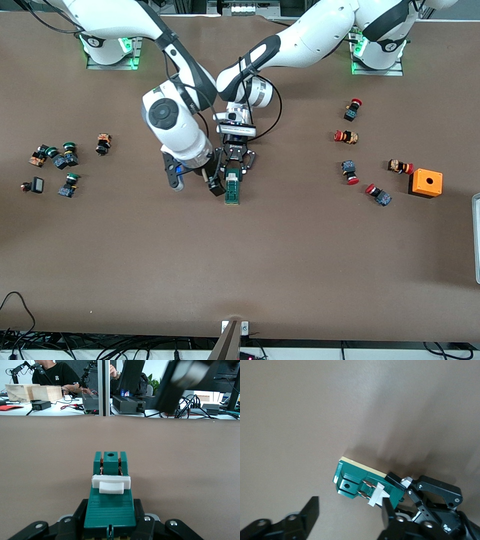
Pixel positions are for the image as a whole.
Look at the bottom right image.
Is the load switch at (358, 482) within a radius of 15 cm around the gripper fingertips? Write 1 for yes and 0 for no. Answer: 1
